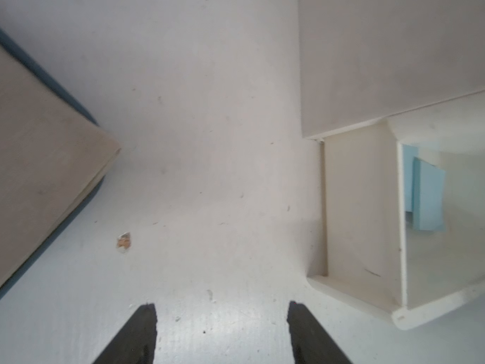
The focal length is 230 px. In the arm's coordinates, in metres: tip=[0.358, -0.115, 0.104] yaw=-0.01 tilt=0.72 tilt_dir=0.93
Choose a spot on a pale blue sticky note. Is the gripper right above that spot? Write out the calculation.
Pale blue sticky note: pixel (428, 174)
Where the gripper would land: (158, 261)
Offset right in the picture ≈ 0.332 m
Offset up in the picture ≈ 0.071 m
Picture right, in the arm's axes = (cos(yaw), sin(yaw)) = (cos(-0.01), sin(-0.01)) = (1.000, -0.010)
Picture up, in the arm's axes = (-sin(yaw), cos(yaw)) = (0.010, 1.000)
Move = offset right · picture right + offset up · picture up = 0.332 · (1.000, -0.010) + 0.071 · (0.010, 1.000) = (0.333, 0.068) m
Goal = tip + move = (0.358, -0.115) + (0.333, 0.068) = (0.691, -0.047) m
Distance to move = √(0.333² + 0.068²) = 0.340 m
Lined up (within 0.02 m)? 0.340 ≥ 0.02, so no
